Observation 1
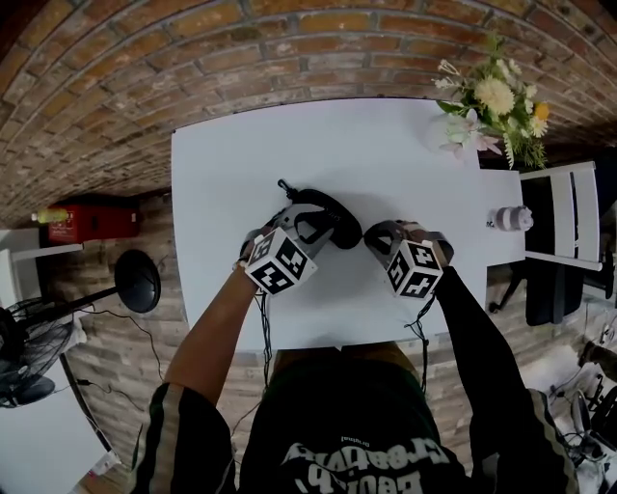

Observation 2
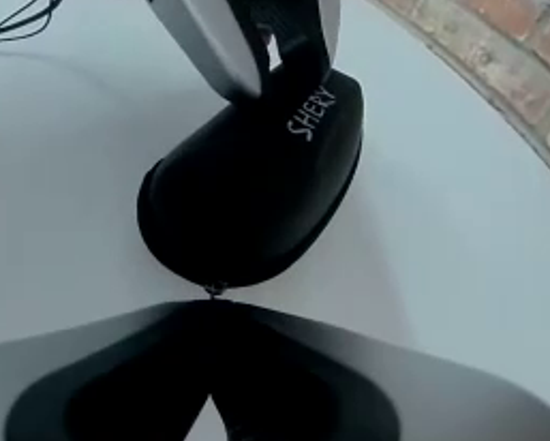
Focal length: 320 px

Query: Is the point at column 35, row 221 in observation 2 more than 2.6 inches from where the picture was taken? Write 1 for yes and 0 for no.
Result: 1
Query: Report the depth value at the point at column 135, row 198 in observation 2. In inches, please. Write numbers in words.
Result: Six inches.
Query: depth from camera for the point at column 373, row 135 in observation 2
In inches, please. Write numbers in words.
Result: Ten inches.
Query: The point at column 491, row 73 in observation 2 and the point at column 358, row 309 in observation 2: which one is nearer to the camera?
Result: The point at column 358, row 309 in observation 2.
